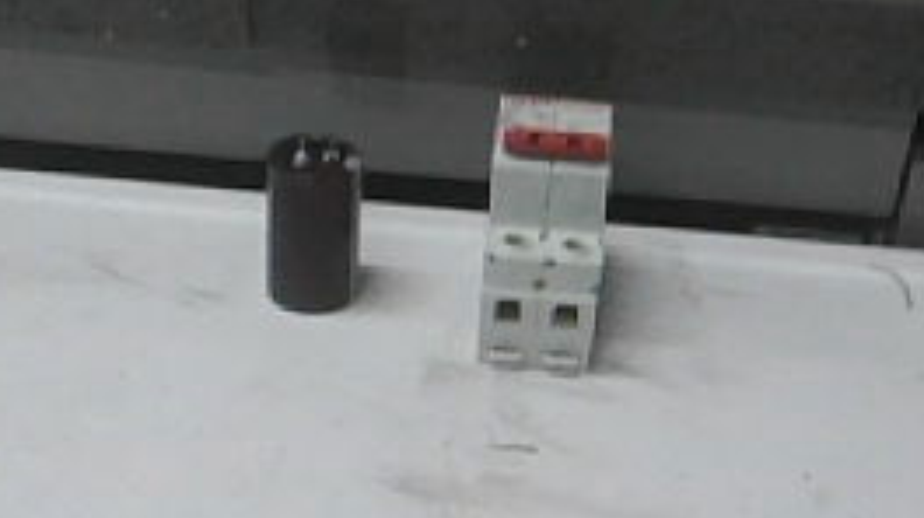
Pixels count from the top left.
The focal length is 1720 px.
Question: If the breaker seen at (x=558, y=141) were turned to face the cylinder seen at (x=309, y=166), would it be facing to the right or left in the photo?
Options: left | right
Answer: left

Question: If the two objects switched spots, which would shift left in the camera's view, the breaker seen at (x=558, y=141) or the cylinder seen at (x=309, y=166)?
Options: the breaker | the cylinder
Answer: the breaker

